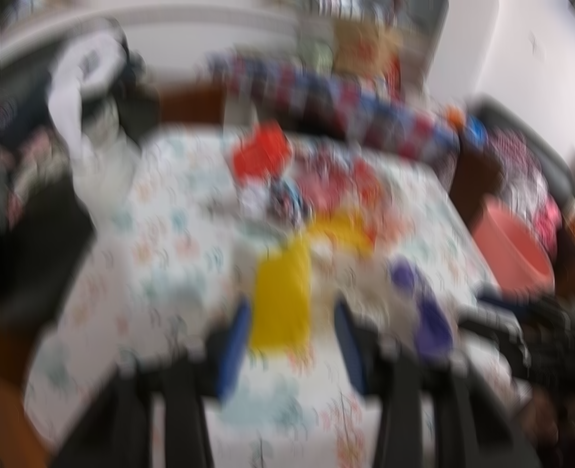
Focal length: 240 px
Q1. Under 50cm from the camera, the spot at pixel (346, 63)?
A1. no

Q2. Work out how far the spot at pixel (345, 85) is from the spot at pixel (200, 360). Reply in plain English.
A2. The spot at pixel (345, 85) and the spot at pixel (200, 360) sit about 103cm from each other.

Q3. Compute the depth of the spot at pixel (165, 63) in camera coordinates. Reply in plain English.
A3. From where the picture was taken, the spot at pixel (165, 63) is about 86cm away.

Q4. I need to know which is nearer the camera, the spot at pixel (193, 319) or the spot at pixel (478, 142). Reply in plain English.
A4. Depth-wise, of the spot at pixel (193, 319) and the spot at pixel (478, 142), the nearer is the spot at pixel (193, 319).

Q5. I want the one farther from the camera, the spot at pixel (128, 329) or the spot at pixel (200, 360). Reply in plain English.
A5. Of the pair the spot at pixel (128, 329) and the spot at pixel (200, 360), the one farther out is the spot at pixel (128, 329).

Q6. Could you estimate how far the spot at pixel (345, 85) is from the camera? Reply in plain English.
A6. In camera coordinates, the spot at pixel (345, 85) has a depth of 83cm.

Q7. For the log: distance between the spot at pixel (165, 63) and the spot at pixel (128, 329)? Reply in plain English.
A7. The spot at pixel (165, 63) and the spot at pixel (128, 329) sit about 126cm from each other.

